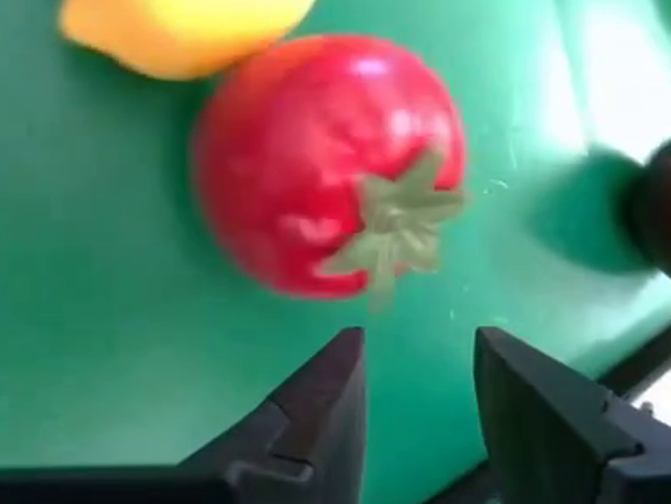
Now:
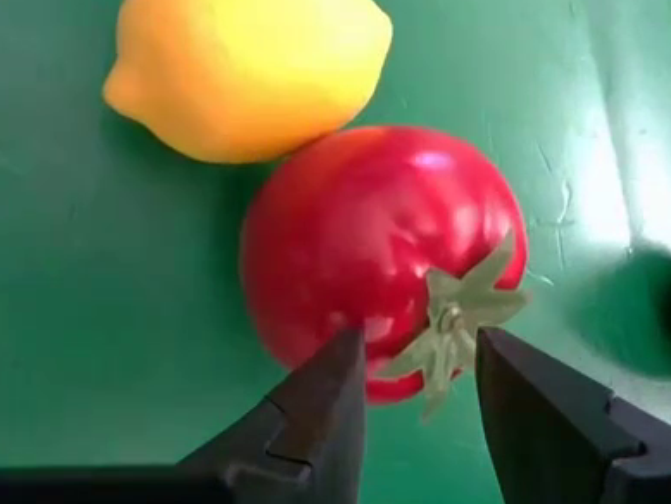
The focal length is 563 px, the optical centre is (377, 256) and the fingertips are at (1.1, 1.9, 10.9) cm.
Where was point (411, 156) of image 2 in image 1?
[348, 64]
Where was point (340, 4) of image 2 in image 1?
out of view
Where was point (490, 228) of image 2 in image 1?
[425, 131]
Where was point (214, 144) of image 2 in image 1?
[165, 60]
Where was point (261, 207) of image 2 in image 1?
[207, 122]
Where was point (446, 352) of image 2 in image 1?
[389, 251]
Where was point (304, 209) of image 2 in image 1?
[247, 122]
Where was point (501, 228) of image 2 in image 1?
[436, 131]
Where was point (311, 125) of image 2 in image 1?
[254, 37]
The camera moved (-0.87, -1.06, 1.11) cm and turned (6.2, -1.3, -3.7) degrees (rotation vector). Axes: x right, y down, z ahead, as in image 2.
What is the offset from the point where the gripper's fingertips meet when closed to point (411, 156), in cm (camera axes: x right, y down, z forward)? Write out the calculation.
Same point in image 1: (348, 64)
Lens distortion: small
Corrected for the turn = (348, 64) rotated by (-6.2, 1.3, 3.7) degrees = (372, 129)
Parallax in x = 372 - 411 = -39 px
Pixels from centre = 372 - 377 = -5 px
Depth = (focal length * move right - pixels from centre * move ahead) / parallax = (563 * (-0.87) - (-5) * 1.11) / (-39) = (-489.81 - (-5.55)) / (-39) = -484.26 / (-39) = 12.4 cm
Right of the camera = (x - centre x) * depth / focal length = (411 - 377) * 12.4 / 563 = 0.7 cm
Down from the camera = (y - centre y) * depth / focal length = (156 - 256) * 12.4 / 563 = -2.2 cm
From the fingertips = (right, down, depth) - fingertips = (0.7, -2.2, 12.4) - (1.1, 1.9, 10.9) = (-0.4, -4.1, 1.5) cm
Would the fingertips close on that exact spot? no
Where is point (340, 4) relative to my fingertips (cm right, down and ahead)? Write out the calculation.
Same point in image 1: out of view, so can't triangulate
Depth by eye ~ 13.0 cm
Right of the camera = (x - centre x) * depth / focal length = (340 - 377) * 13.0 / 563 = -0.9 cm
Down from the camera = (y - centre y) * depth / focal length = (4 - 256) * 13.0 / 563 = -5.8 cm
From the fingertips = (right, down, depth) - fingertips = (-0.9, -5.8, 13.0) - (1.1, 1.9, 10.9) = (-2.0, -7.7, 2.1) cm
Would the fingertips close on that exact spot? no
